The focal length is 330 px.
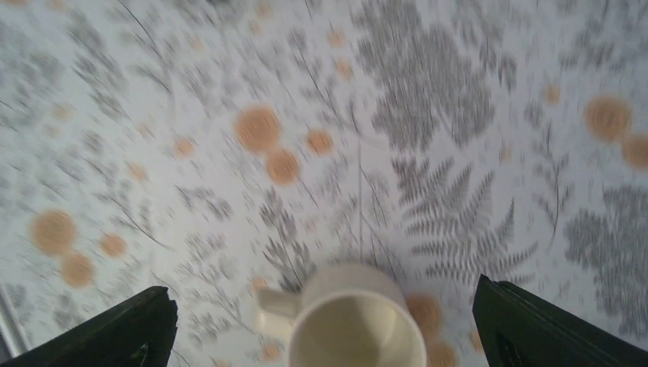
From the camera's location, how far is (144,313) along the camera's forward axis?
8.0 centimetres

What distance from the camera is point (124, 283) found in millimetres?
286

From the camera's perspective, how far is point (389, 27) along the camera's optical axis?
11.35 inches

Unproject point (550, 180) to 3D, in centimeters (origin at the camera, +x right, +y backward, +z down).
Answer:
(19.6, -28.3, -0.5)

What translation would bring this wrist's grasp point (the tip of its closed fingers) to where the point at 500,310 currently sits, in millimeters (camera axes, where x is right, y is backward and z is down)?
(45, 8, -1)

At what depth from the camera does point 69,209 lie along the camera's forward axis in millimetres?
288

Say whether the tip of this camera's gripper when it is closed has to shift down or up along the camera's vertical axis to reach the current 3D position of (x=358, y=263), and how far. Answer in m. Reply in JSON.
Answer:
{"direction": "down", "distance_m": 0.033}

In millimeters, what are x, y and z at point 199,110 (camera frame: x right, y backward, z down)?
(-111, -289, -67)

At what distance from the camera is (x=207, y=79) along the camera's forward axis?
28.9cm

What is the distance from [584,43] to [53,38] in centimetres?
47.3

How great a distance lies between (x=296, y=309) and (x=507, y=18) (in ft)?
0.993

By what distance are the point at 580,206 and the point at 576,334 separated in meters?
0.280

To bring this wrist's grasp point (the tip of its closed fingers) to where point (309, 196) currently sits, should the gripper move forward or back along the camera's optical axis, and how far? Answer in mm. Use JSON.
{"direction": "forward", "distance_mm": 190}

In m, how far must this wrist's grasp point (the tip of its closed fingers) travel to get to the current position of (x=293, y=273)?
0.196

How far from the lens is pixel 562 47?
0.286 meters

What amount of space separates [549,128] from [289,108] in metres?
0.228

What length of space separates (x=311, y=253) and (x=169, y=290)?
5.08 inches

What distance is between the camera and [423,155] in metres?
0.285

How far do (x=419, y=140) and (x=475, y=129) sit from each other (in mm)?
50

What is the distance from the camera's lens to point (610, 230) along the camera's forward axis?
0.923ft

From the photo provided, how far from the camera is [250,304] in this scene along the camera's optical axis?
11.18 inches

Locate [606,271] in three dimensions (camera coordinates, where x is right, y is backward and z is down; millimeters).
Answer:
(243, -280, 74)
